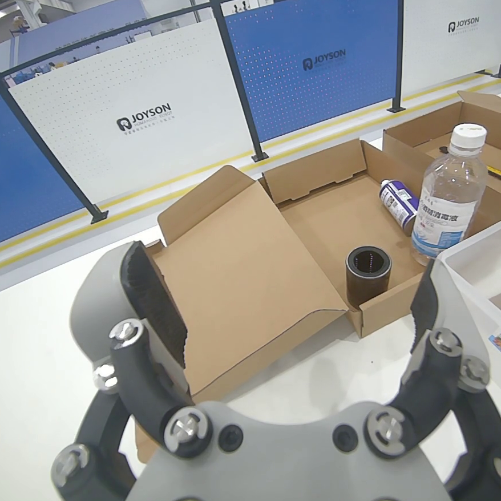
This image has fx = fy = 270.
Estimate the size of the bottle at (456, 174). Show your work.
True span ≈ 17.4 cm
Edge pixels: (427, 263), (473, 124)
Apparent span = √((473 - 427)² + (263 - 124)²) = 146 px
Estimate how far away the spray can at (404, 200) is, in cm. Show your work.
True span ≈ 4.3 cm
Edge pixels: (390, 212), (413, 194)
Apparent span = √((413 - 390)² + (212 - 194)²) = 29 px
Distance from the camera = focal length × true span / apparent span = 270 × 4.3 / 29 = 40.0 cm
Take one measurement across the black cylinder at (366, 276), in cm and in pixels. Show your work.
True span ≈ 4.6 cm
Edge pixels: (346, 277), (389, 276)
Apparent span = √((389 - 346)² + (277 - 276)²) = 43 px
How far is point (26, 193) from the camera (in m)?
2.019
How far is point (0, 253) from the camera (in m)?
2.212
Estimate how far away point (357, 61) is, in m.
2.315
